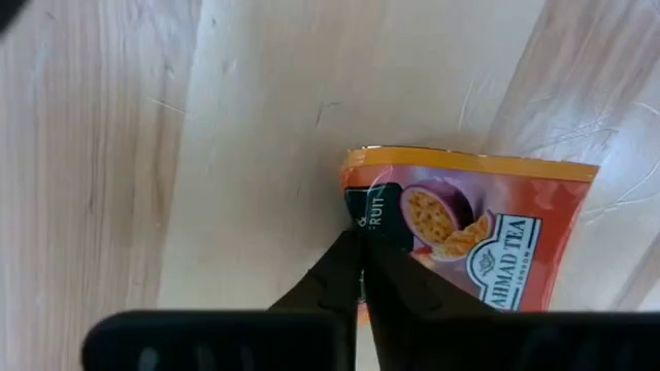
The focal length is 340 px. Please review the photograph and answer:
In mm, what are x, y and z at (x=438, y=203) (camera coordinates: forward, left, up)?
(100, -32, -4)

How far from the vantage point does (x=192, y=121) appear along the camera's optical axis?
0.084 meters

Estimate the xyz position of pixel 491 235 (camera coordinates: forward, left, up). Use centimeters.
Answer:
(10.3, -4.9, -1.4)

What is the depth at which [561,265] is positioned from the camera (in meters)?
0.128

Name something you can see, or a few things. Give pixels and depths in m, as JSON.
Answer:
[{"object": "orange tea sachet", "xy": [469, 223], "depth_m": 0.102}]

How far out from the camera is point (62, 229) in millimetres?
88

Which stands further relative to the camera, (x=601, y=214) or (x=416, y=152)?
(x=601, y=214)

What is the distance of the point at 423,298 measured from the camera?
2.49 inches

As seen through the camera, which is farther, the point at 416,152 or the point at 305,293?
the point at 416,152

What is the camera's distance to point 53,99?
7.6cm

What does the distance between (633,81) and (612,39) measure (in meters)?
0.017

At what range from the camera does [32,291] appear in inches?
3.64

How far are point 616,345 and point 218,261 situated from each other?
0.091 metres

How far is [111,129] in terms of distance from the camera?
8.1cm

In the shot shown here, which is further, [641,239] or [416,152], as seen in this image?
[641,239]

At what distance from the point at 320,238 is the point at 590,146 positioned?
94 mm

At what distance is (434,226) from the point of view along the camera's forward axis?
102 mm

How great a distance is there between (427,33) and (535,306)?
0.093 metres
